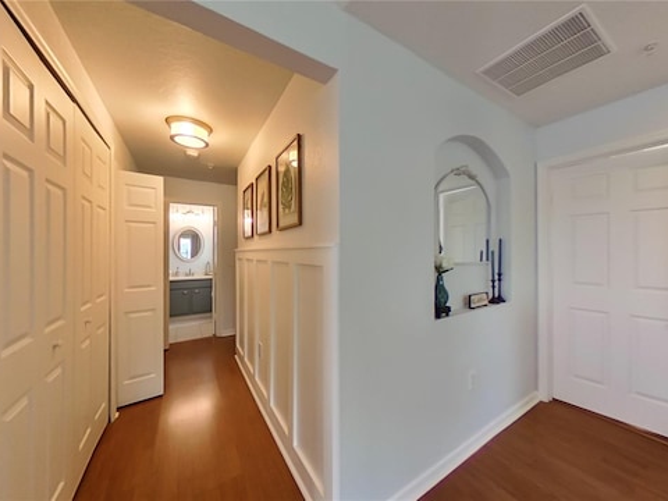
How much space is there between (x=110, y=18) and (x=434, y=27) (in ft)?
5.11

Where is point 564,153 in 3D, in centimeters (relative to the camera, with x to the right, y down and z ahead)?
(194, -81, 218)

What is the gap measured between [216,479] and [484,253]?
2344mm

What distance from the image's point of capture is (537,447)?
1.78 metres

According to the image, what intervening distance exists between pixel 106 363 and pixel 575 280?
12.6ft

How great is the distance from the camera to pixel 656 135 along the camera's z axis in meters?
1.70

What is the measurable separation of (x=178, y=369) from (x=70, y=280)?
2290 mm

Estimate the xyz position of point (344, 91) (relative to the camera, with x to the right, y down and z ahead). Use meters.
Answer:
(0.06, -0.73, 1.30)

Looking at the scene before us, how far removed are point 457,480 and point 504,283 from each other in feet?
4.60

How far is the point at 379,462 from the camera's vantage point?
138 cm

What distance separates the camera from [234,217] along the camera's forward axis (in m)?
4.87

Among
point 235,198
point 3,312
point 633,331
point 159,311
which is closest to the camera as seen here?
point 3,312

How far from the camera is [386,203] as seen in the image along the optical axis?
4.65ft

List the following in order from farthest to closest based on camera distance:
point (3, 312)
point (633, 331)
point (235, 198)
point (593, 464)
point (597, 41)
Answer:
point (235, 198) → point (633, 331) → point (593, 464) → point (597, 41) → point (3, 312)

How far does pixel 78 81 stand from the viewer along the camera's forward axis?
5.77ft

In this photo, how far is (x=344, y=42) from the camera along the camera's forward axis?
1.31m

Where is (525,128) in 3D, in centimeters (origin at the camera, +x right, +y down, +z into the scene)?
(165, -104, 228)

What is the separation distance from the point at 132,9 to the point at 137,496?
97.2 inches

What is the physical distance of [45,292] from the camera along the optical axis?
1.34 m

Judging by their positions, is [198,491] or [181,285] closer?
[198,491]

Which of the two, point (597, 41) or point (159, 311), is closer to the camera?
point (597, 41)

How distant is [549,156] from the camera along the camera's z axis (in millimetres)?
2277

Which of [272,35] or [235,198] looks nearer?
[272,35]
